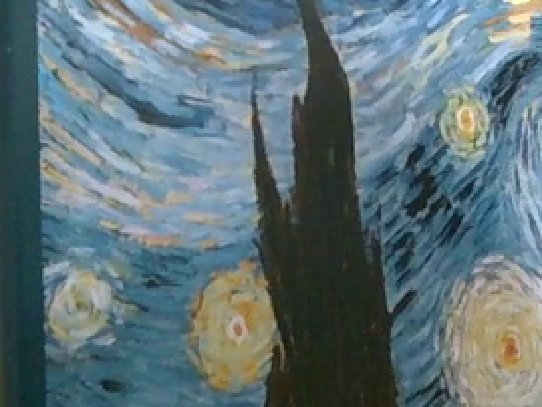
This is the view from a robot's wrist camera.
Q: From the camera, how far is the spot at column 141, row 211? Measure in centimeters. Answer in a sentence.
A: From the viewpoint of this photo, the spot at column 141, row 211 is 7.2 cm away.
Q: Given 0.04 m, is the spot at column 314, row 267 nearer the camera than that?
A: no
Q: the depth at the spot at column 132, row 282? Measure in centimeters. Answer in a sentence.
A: The estimated depth of the spot at column 132, row 282 from the camera is 7.1 cm.
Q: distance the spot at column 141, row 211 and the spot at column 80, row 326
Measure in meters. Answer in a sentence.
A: The distance separating the spot at column 141, row 211 and the spot at column 80, row 326 is roughly 0.011 m.
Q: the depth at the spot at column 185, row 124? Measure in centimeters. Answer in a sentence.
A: In this image, the depth of the spot at column 185, row 124 is roughly 7.5 cm.
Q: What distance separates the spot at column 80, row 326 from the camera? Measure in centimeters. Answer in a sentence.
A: In this image, the depth of the spot at column 80, row 326 is roughly 6.8 cm.
